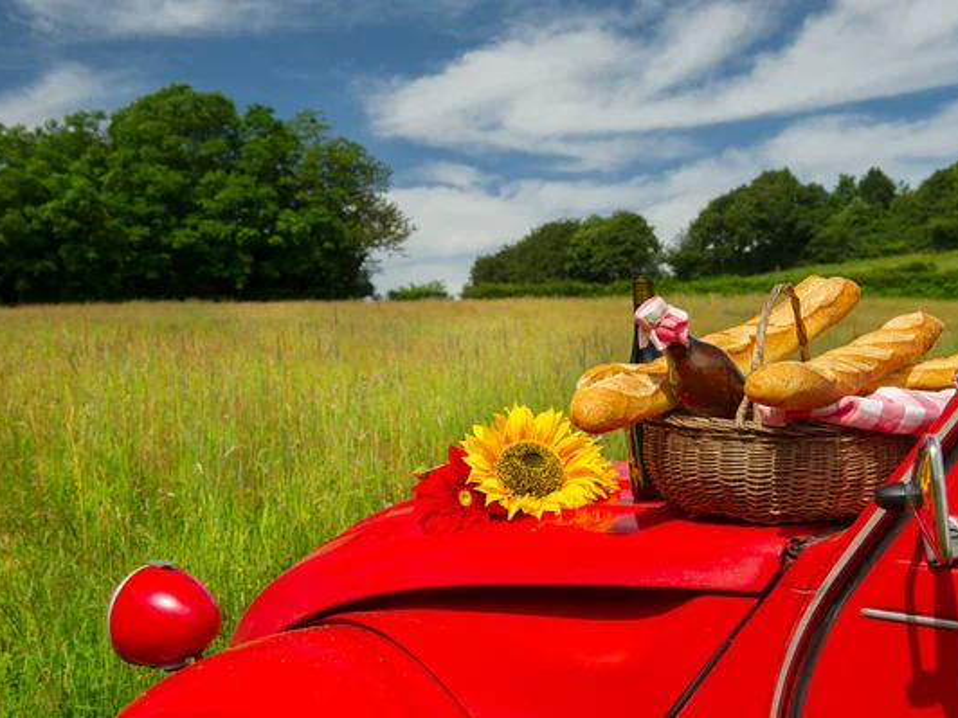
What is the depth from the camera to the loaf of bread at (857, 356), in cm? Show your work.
Edges: (747, 396), (943, 325)
Real size across the view ≈ 35.1 cm
Size in pixels = √((943 − 747)² + (396 − 325)²) = 208 px
Focal length ≈ 850 px
Depth = focal length × real size ÷ size in pixels = 850 × 35.1 ÷ 208 = 143.4 cm
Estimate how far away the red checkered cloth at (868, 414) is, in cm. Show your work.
Edges: (757, 407), (942, 412)
Real size across the view ≈ 29.5 cm
Size in pixels = √((942 − 757)² + (412 − 407)²) = 185 px
Depth = focal length × real size ÷ size in pixels = 850 × 29.5 ÷ 185 = 135.5 cm
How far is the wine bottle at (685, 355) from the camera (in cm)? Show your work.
Edges: (646, 299), (733, 418)
Real size across the view ≈ 25.3 cm
Size in pixels = √((733 − 646)² + (418 − 299)²) = 147 px
Depth = focal length × real size ÷ size in pixels = 850 × 25.3 ÷ 147 = 146.3 cm
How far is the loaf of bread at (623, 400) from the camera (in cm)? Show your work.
Edges: (568, 407), (673, 381)
Real size across the view ≈ 18.3 cm
Size in pixels = √((673 − 568)² + (407 − 381)²) = 108 px
Depth = focal length × real size ÷ size in pixels = 850 × 18.3 ÷ 108 = 144.0 cm
